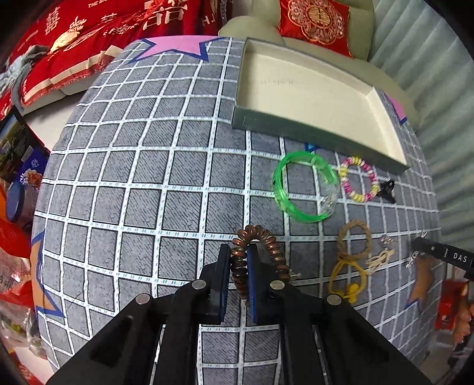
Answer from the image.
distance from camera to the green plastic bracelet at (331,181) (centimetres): 19.0
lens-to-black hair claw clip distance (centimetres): 20.7
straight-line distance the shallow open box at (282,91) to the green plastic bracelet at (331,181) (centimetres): 14.7
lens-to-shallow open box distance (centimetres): 22.4
